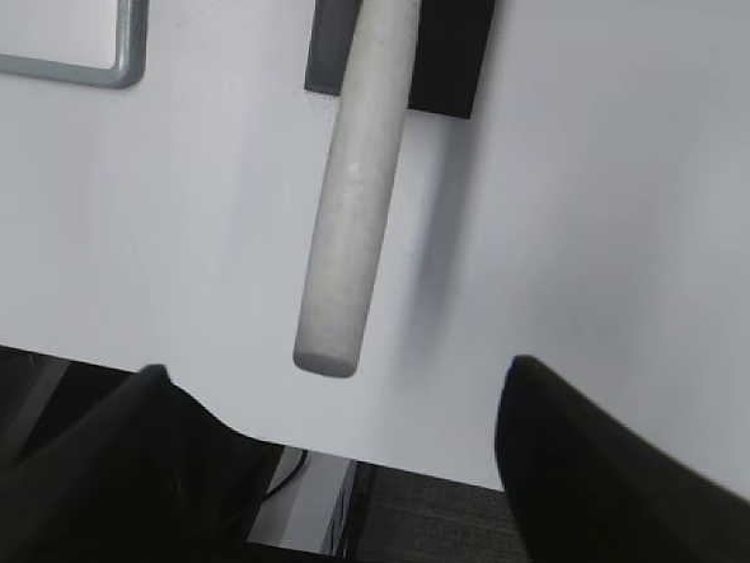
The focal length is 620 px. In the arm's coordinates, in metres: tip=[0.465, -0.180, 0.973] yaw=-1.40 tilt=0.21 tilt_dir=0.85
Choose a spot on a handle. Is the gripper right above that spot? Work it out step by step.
Handle: at (350, 191)
Spot straight below the gripper: (360, 330)
Offset right in the picture ≈ -0.004 m
Offset up in the picture ≈ 0.037 m
Picture right, in the arm's axes = (cos(yaw), sin(yaw)) = (cos(-1.40), sin(-1.40)) = (0.170, -0.985)
Picture up, in the arm's axes = (-sin(yaw), cos(yaw)) = (0.985, 0.170)
Move = offset right × picture right + offset up × picture up = -0.004 × (0.170, -0.985) + 0.037 × (0.985, 0.170) = (0.036, 0.010) m
Goal = tip + move = (0.465, -0.180) + (0.036, 0.010) = (0.501, -0.170) m
Length of the move = √(0.036² + 0.010²) = 0.037 m
Lined up (within 0.02 m)? 0.037 ≥ 0.02, so no
